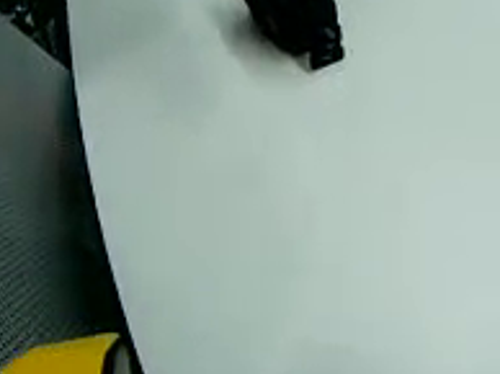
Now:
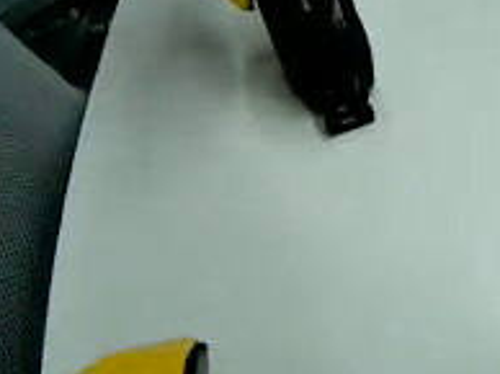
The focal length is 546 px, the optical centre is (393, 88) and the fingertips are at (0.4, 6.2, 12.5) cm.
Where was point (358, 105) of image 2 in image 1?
[331, 46]
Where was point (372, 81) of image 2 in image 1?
[339, 29]
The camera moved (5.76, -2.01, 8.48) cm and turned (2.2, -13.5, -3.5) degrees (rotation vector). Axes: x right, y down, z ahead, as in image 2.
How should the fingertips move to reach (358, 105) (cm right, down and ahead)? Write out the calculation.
In image 1: (331, 46)
Lens distortion: small
With the camera's turn undone = (331, 46) rotated by (-2.2, 13.5, 3.5) degrees = (462, 67)
Disparity in x = 462 - 358 = 104 px
Pixels from centre = 462 - 393 = 69 px
Depth = (focal length * move right - pixels from centre * move ahead) / disparity = (546 * 5.76 - 69 * 8.48) / 104 = (3144.96 - 585.12) / 104 = 2559.84 / 104 = 24.6 cm
Right of the camera = (x - centre x) * depth / focal length = (358 - 393) * 24.6 / 546 = -1.6 cm
Down from the camera = (y - centre y) * depth / focal length = (105 - 88) * 24.6 / 546 = 0.8 cm
From the fingertips = (right, down, depth) - fingertips = (-1.6, 0.8, 24.6) - (0.4, 6.2, 12.5) = (-2.0, -5.4, 12.1) cm
Between the fingers? no
